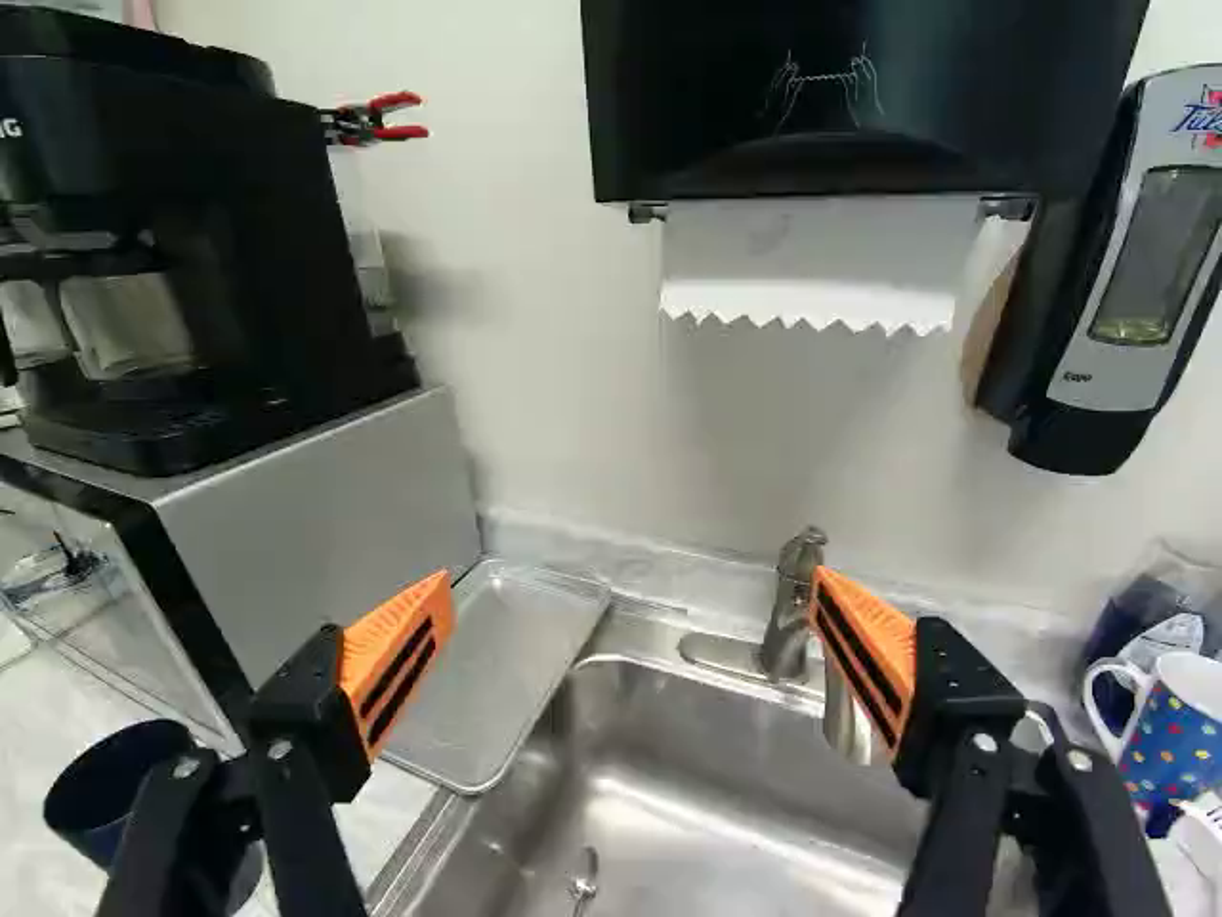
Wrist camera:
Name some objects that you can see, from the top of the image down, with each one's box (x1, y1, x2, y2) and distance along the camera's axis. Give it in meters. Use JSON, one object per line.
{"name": "black paper towel dispenser", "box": [582, 0, 1148, 201], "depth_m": 0.265}
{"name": "white paper towel", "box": [661, 197, 978, 334], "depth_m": 0.290}
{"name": "metal faucet", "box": [758, 525, 829, 682], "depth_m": 0.528}
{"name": "metal baking tray", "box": [382, 560, 609, 795], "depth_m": 0.644}
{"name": "stainless steel sink", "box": [372, 604, 924, 917], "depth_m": 0.620}

